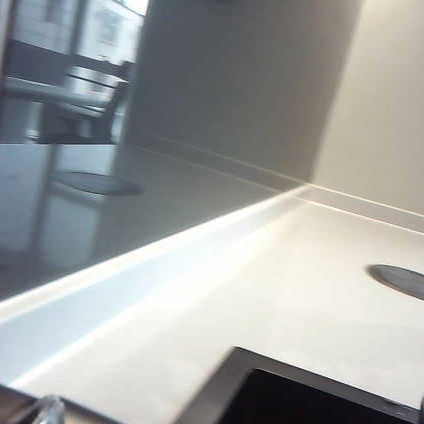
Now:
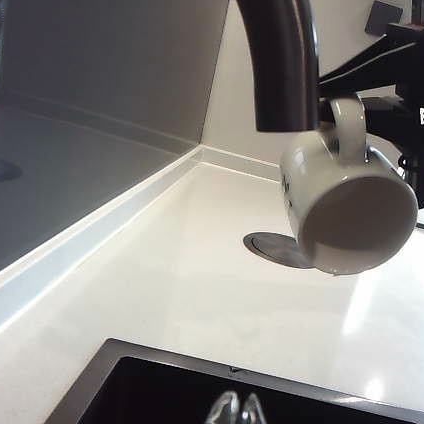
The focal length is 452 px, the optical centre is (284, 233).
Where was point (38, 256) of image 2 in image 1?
[163, 248]
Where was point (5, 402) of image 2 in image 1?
[119, 400]
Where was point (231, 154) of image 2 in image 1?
[341, 194]
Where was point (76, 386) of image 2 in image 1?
[202, 393]
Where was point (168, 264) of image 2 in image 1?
[290, 283]
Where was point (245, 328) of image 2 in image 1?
[390, 358]
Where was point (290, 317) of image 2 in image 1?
out of view
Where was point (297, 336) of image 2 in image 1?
out of view
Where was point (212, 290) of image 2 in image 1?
[343, 313]
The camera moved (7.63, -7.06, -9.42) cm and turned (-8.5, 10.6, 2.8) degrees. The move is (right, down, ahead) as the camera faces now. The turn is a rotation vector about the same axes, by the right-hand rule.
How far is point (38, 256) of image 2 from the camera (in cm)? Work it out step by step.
Same point in image 1: (163, 248)
Lens distortion: small
With the camera's turn undone = (163, 248) rotated by (8.5, -10.6, -2.8) degrees = (66, 188)
Disparity in y = 188 - 256 = -68 px
Pixels from centre = 188 - 233 = -45 px
Depth = (focal length · move down - pixels from centre · move ahead) / disparity = (452 · (-7.06) - (-45) · (-9.42)) / (-68) = (-3191.12 - 423.9) / (-68) = -3615.02 / (-68) = 53.2 cm
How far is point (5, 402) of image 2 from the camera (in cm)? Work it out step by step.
Same point in image 1: (119, 400)
Lens distortion: small
With the camera's turn undone = (119, 400) rotated by (8.5, -10.6, -2.8) degrees = (34, 348)
Disparity in y = 348 - 402 = -54 px
Pixels from centre = 348 - 233 = 115 px
Depth = (focal length · move down - pixels from centre · move ahead) / disparity = (452 · (-7.06) - 115 · (-9.42)) / (-54) = (-3191.12 - (-1083.3)) / (-54) = -2107.82 / (-54) = 39.0 cm
